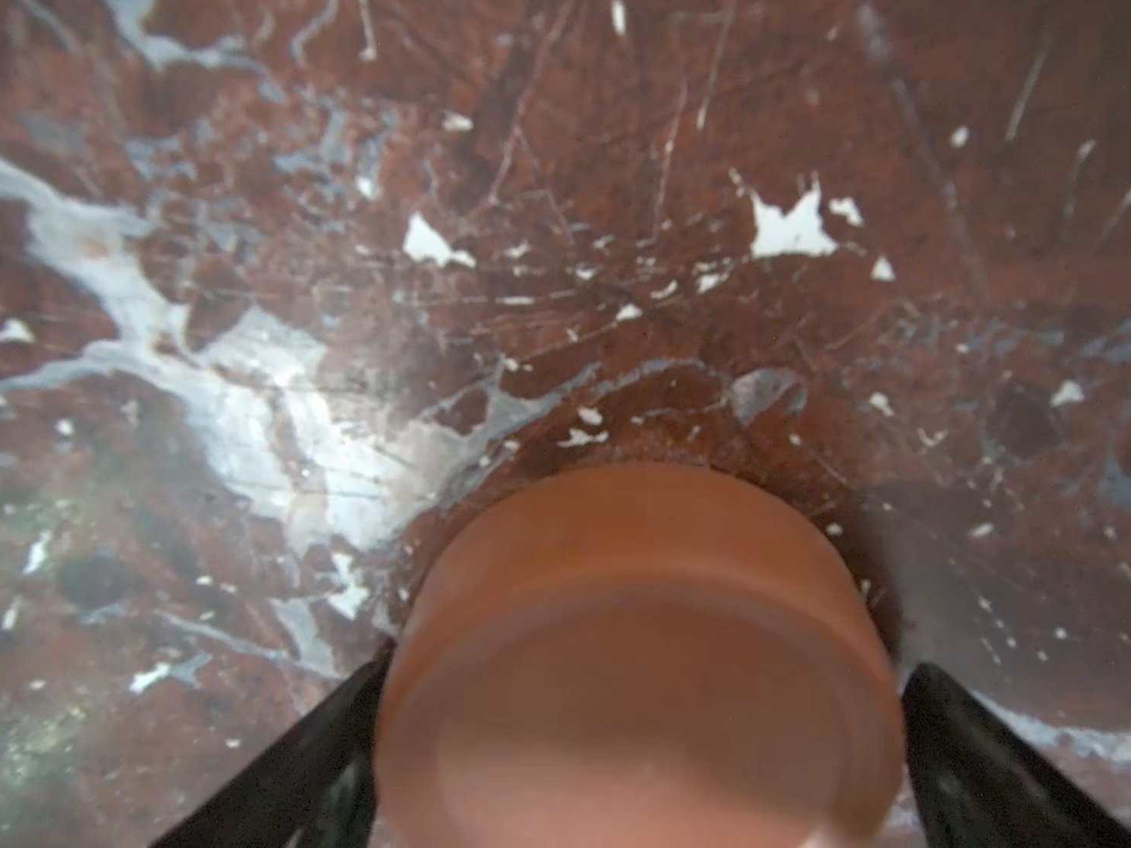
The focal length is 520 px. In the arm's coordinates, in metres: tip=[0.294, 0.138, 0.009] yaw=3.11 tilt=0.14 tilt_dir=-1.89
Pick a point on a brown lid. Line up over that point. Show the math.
Brown lid: at (642, 613)
Going straight down, the gripper lands at: (646, 686)
Error right in the image ≈ -0.001 m
Error up in the image ≈ 0.031 m
Image right, in the arm's axes = (cos(yaw), sin(yaw)) = (cos(3.11), sin(3.11)) = (-1.000, 0.032)
Image up, in the arm's axes = (-sin(yaw), cos(yaw)) = (-0.032, -1.000)
Move = error right × image right + error up × image up = -0.001 × (-1.000, 0.032) + 0.031 × (-0.032, -1.000) = (0.000, -0.031) m
Goal = tip + move = (0.294, 0.138) + (0.000, -0.031) = (0.294, 0.107) m
Length of the move = √(0.000² + (-0.031)²) = 0.031 m
Lined up before moving (within 0.02 m)? 0.031 ≥ 0.02, so no
